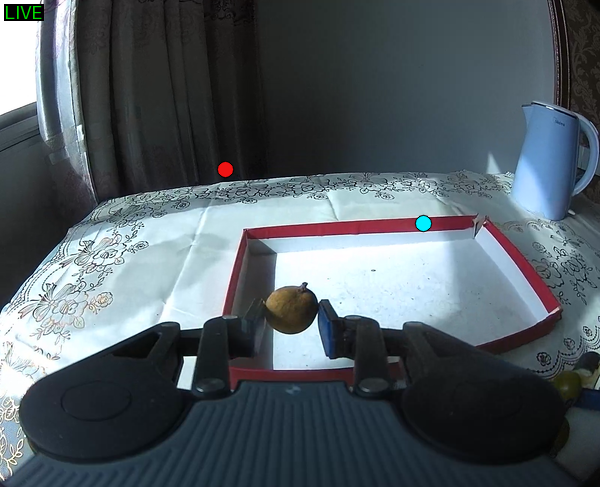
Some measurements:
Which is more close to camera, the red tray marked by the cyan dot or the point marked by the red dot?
The red tray marked by the cyan dot.
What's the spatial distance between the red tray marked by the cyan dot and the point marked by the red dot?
90.2cm.
